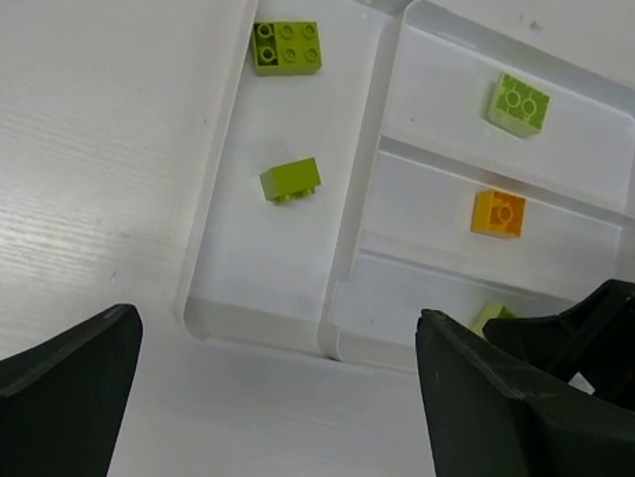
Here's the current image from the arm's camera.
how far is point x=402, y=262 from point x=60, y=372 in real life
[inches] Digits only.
13.3
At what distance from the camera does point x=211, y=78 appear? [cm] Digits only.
37.8
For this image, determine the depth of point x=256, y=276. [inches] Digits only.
15.0
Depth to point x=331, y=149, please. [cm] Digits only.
40.4
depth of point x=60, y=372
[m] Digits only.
0.098
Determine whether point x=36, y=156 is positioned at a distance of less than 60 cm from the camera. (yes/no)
Yes
